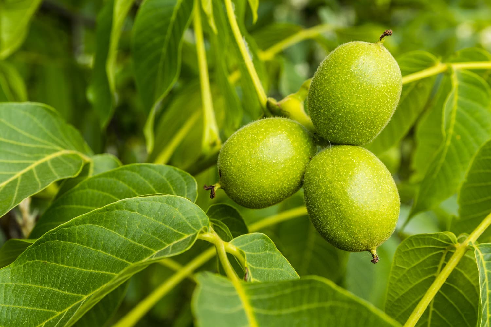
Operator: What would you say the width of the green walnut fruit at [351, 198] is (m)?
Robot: 0.045
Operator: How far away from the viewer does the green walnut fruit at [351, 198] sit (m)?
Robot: 0.231
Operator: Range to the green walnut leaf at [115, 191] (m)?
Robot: 0.256
